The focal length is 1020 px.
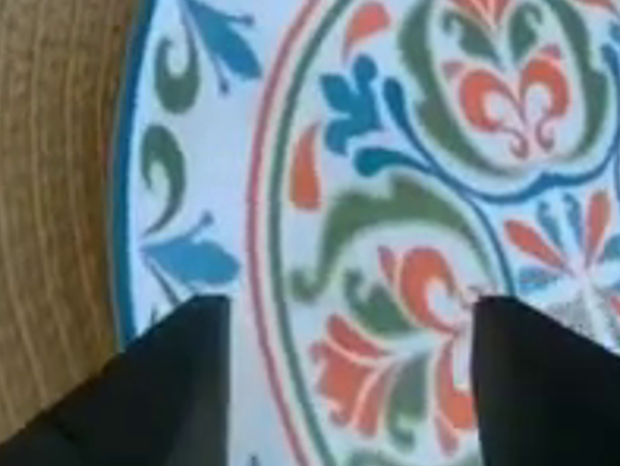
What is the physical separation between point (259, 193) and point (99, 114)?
0.029m

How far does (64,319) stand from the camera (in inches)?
5.61

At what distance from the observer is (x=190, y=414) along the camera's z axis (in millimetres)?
81

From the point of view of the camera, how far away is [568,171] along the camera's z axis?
207 mm

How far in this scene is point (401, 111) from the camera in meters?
0.186

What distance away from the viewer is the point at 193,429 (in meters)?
0.082

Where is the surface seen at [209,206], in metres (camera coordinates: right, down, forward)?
(-0.016, -0.004, 0.155)

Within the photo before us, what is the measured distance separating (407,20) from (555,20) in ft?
0.135

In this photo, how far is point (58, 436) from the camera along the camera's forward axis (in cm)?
7.3

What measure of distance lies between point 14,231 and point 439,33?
0.093 metres

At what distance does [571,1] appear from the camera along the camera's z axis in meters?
0.218

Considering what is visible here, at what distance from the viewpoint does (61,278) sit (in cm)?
14.4

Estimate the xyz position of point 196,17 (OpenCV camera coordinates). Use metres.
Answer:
(-0.018, -0.034, 0.156)

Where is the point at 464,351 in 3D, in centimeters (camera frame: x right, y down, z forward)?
(2.7, 2.0, 18.2)

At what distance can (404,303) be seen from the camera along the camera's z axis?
17.7 centimetres

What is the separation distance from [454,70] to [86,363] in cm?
9.3
